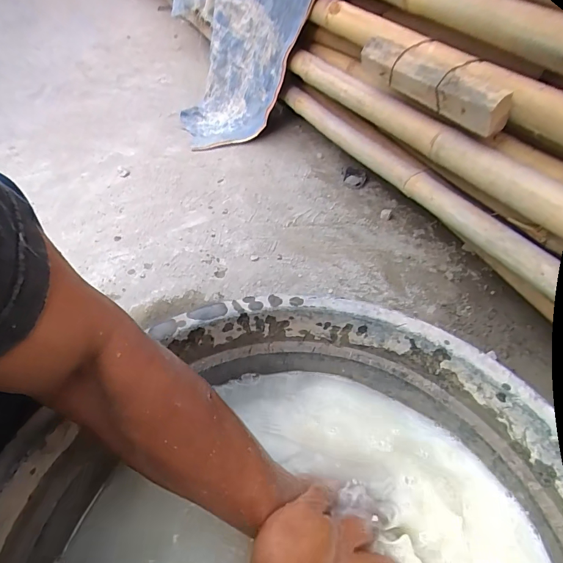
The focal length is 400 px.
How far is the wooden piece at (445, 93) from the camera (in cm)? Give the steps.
Opposite edges: (361, 51), (507, 120)
Real size ≈ 25.5 cm
Size in pixels = √((507 - 361)² + (120 - 51)²) = 161 px
Distance = focal length · real size / size in pixels = 400 · 25.5 / 161 = 63.4 cm
